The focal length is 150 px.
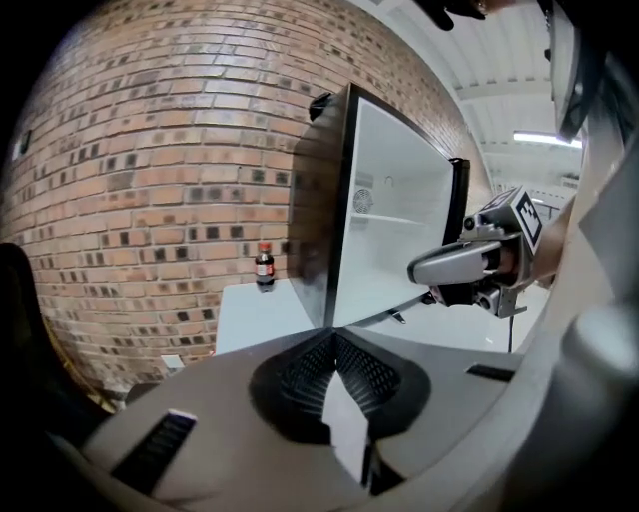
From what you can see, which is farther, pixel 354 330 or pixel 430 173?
pixel 430 173

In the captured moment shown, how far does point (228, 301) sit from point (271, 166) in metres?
0.435

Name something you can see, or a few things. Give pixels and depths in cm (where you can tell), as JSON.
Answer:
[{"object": "red cap", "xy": [265, 246], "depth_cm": 43.2}, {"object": "brick wall", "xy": [150, 169]}]

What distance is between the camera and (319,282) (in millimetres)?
282

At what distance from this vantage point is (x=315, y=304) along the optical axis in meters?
0.312

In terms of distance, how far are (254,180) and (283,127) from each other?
0.662 feet

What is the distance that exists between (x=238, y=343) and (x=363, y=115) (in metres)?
0.499

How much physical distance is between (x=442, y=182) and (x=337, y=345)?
53.1cm

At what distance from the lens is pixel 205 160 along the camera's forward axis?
0.322 metres

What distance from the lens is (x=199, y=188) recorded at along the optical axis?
0.339 m

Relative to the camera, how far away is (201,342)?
44.4 centimetres

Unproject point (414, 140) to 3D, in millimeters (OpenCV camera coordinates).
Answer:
(183, -243, 259)

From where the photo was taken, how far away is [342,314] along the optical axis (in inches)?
11.30

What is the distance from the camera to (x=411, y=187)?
18.94 inches

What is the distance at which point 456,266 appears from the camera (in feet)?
0.411

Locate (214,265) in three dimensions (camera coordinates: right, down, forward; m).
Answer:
(-0.383, 0.045, 0.422)

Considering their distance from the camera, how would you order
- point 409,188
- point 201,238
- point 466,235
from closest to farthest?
point 466,235 < point 201,238 < point 409,188

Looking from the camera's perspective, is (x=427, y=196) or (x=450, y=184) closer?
(x=450, y=184)
